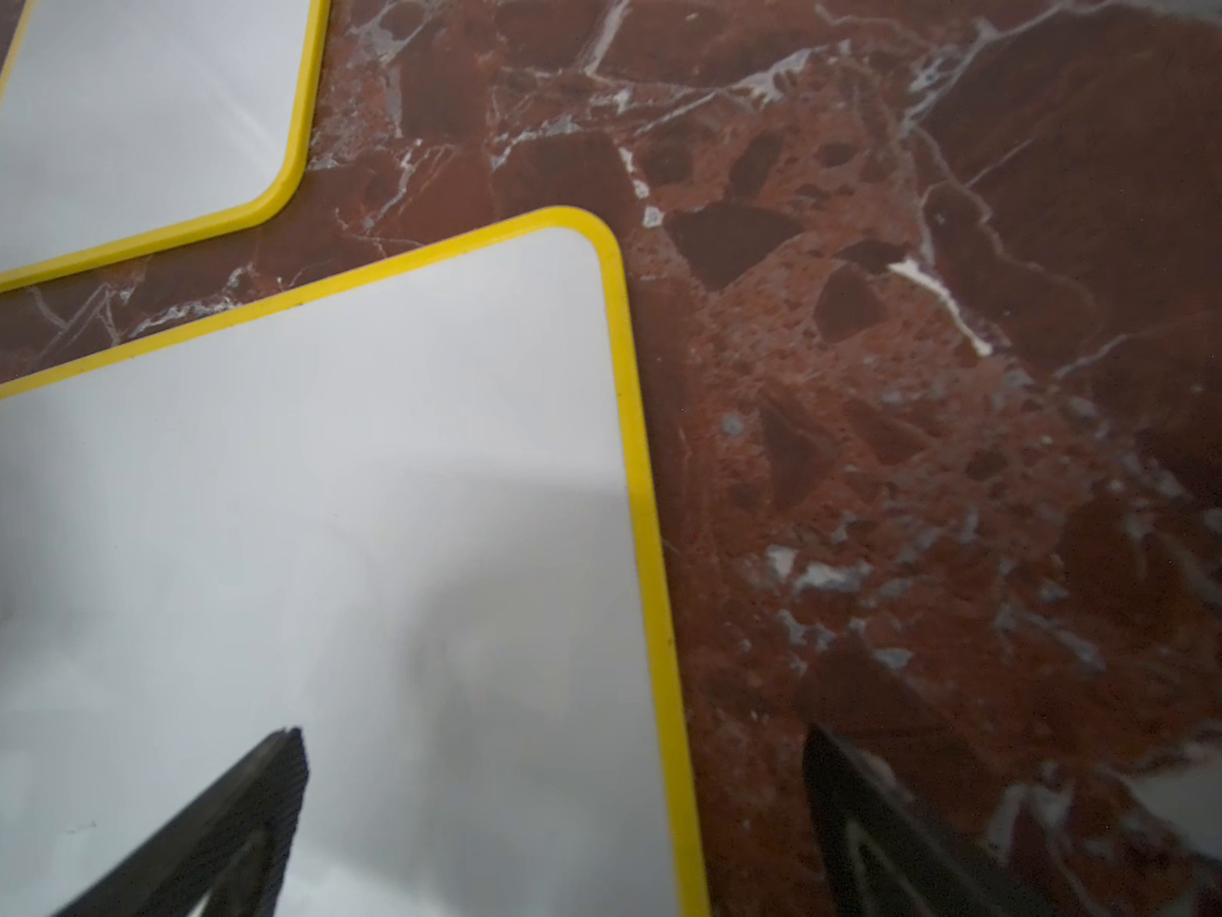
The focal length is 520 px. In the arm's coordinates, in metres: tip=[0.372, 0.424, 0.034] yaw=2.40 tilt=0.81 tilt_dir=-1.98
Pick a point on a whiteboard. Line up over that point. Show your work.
Whiteboard: at (311, 513)
Going straight down, the gripper lands at: (583, 736)
Gap right in the image ≈ -0.078 m
Gap up in the image ≈ 0.050 m
Image right, in the arm's axes = (cos(yaw), sin(yaw)) = (cos(2.40), sin(2.40)) = (-0.737, 0.675)
Image up, in the arm's axes = (-sin(yaw), cos(yaw)) = (-0.675, -0.737)
Move = gap right · image right + gap up · image up = -0.078 · (-0.737, 0.675) + 0.050 · (-0.675, -0.737) = (0.024, -0.089) m
Goal = tip + move = (0.372, 0.424) + (0.024, -0.089) = (0.396, 0.335) m
Length of the move = √(0.024² + (-0.089)²) = 0.092 m
Already lined up (within 0.02 m)? 0.092 ≥ 0.02, so no
